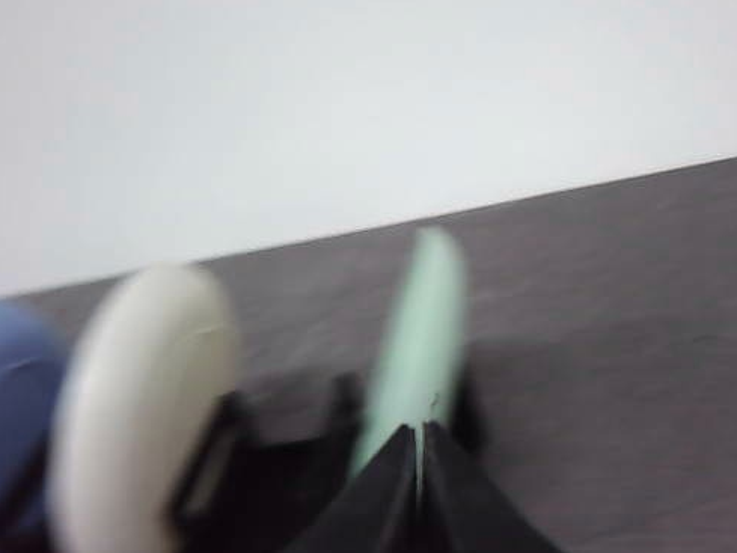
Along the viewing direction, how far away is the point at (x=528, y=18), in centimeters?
about 66 centimeters
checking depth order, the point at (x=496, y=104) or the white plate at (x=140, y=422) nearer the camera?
the white plate at (x=140, y=422)
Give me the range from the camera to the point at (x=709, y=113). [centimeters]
about 66 centimeters
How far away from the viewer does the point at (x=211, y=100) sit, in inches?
about 31 inches
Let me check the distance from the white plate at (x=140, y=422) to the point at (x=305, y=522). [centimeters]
about 14 centimeters
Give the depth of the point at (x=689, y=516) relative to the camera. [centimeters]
about 36 centimeters
